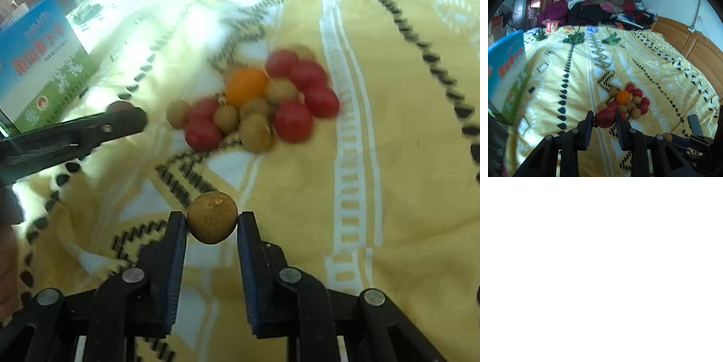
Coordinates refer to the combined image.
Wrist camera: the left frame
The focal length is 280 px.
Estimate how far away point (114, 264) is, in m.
0.152
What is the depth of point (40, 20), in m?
0.308
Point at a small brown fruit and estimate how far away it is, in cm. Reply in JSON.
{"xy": [212, 216], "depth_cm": 11.5}
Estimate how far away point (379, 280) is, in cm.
10.6
